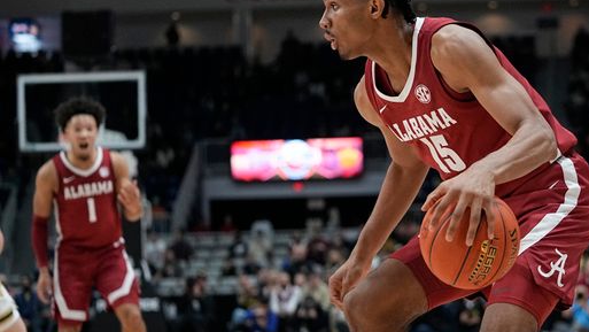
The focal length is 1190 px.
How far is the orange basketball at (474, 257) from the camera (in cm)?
291.4
